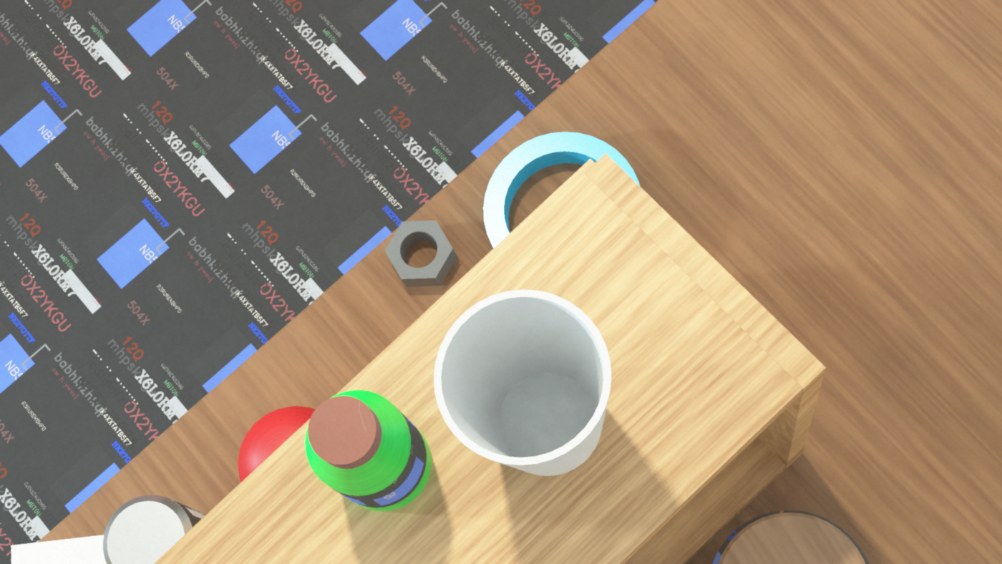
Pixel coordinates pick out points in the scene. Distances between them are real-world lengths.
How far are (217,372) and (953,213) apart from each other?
122.0 cm

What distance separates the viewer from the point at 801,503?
1063 millimetres

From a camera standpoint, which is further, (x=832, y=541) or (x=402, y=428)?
(x=832, y=541)

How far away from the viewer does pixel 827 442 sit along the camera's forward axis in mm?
1071

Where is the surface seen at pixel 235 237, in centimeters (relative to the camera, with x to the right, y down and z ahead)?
(-33.2, -5.5, 216.9)

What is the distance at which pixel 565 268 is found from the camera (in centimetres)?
85.0

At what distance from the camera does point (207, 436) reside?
112.1 cm

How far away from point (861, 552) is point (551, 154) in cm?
33.5

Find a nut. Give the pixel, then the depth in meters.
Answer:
[414, 235], 1.124 meters

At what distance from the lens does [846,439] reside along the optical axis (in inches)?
42.11

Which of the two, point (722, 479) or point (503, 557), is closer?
point (503, 557)

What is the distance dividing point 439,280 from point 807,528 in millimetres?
312

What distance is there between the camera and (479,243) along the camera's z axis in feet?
3.711

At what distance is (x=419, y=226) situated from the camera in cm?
111.8

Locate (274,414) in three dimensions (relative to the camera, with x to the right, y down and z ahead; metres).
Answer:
(-0.139, 0.081, 1.064)

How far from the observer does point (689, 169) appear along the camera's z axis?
1126 mm

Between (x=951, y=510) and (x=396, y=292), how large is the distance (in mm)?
375

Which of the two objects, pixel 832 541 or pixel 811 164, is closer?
pixel 832 541
